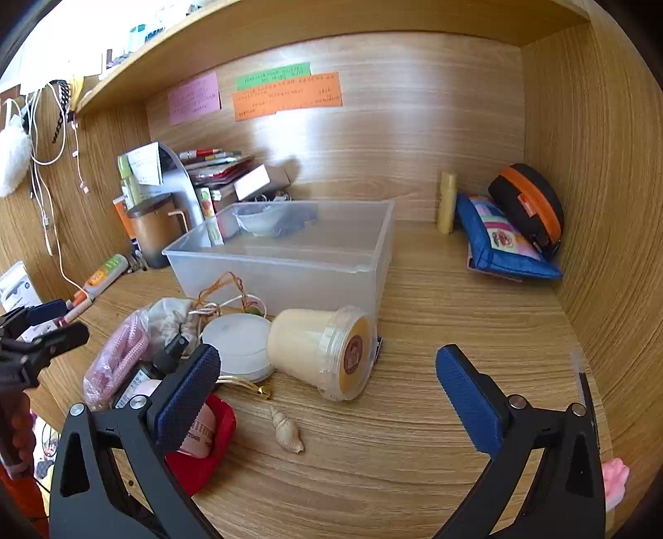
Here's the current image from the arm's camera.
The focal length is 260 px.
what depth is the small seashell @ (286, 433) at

approximately 149 mm

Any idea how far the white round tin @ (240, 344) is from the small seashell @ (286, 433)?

approximately 85 mm

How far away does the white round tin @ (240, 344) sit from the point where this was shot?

approximately 201 mm

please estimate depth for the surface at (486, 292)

approximately 265 mm

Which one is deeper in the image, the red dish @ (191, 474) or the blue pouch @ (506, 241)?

the blue pouch

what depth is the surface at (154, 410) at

approximately 58 mm

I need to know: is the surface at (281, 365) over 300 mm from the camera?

no

